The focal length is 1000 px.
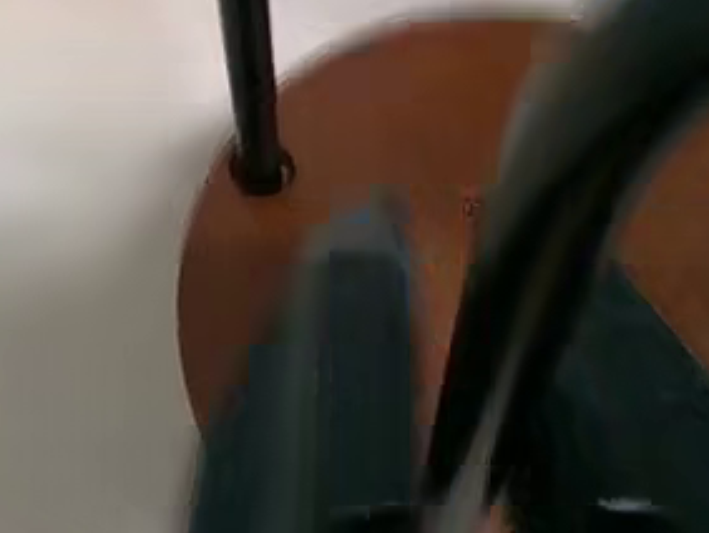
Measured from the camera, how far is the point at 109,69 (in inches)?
8.15

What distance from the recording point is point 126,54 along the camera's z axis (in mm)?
208

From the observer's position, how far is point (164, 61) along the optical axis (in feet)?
0.679

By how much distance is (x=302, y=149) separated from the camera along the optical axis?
5.89 inches

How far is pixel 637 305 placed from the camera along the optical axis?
0.240 ft

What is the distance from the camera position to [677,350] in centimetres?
7.0
